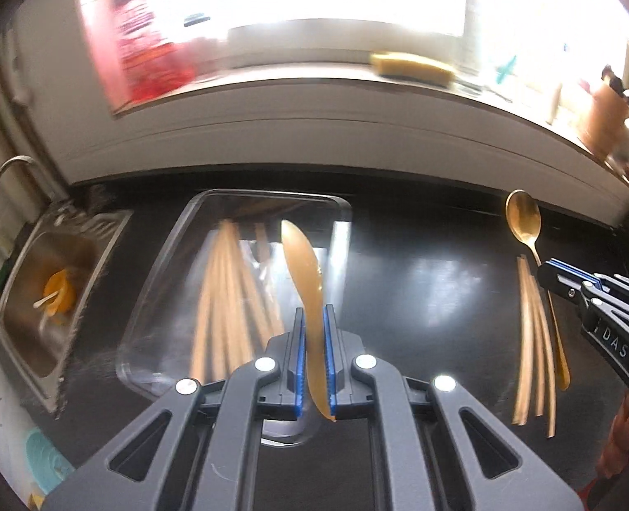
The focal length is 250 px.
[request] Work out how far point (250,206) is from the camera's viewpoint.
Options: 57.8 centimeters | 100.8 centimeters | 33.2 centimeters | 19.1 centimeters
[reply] 33.2 centimeters
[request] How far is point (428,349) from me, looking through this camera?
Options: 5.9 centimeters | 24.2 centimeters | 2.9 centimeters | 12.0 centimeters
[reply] 24.2 centimeters
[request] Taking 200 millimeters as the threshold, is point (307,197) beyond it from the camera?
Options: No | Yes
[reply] Yes
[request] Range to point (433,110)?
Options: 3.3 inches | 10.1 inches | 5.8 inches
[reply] 10.1 inches
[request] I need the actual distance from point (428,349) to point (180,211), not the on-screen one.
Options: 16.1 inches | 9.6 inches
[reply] 16.1 inches
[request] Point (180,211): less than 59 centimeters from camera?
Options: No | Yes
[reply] Yes
